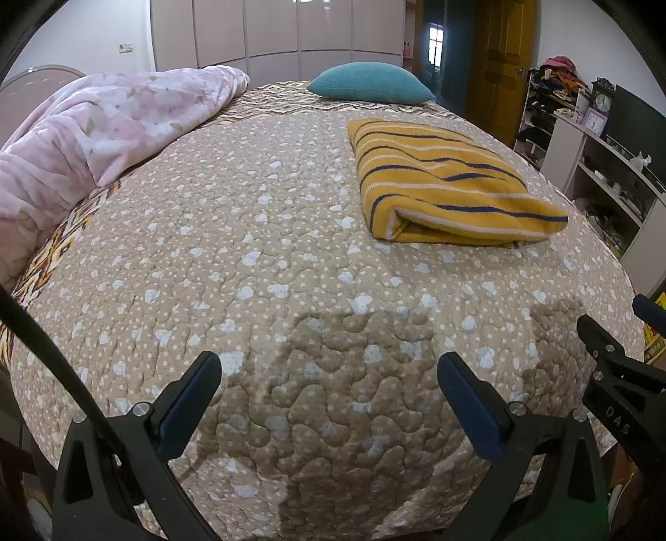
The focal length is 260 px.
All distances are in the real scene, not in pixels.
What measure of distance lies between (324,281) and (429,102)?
3.262 ft

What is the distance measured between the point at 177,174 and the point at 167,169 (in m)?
0.059

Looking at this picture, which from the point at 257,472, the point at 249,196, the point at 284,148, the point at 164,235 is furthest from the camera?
the point at 284,148

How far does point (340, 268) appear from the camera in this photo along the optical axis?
0.199m

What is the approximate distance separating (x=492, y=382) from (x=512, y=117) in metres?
2.762

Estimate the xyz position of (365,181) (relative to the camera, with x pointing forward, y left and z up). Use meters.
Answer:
(0.212, -0.032, 0.085)

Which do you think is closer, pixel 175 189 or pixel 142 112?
pixel 175 189

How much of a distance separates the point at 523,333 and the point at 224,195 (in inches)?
13.47

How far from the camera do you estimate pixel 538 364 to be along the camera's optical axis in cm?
14.1

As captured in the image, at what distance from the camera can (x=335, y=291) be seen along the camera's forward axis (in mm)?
182

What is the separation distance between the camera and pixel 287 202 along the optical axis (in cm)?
26.6

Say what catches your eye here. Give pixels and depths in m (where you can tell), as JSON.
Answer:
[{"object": "teal pillow", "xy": [371, 83], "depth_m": 0.639}, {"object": "pink floral blanket", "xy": [96, 133]}, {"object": "quilted bedspread", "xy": [250, 250], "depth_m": 0.215}]

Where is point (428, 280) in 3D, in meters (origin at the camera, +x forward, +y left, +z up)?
(0.187, -0.077, -0.001)

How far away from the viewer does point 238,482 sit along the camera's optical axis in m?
0.105

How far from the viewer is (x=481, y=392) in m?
0.071

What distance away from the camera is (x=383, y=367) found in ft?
0.477

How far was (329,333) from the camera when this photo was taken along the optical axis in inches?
6.28

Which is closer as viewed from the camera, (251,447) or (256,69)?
(251,447)
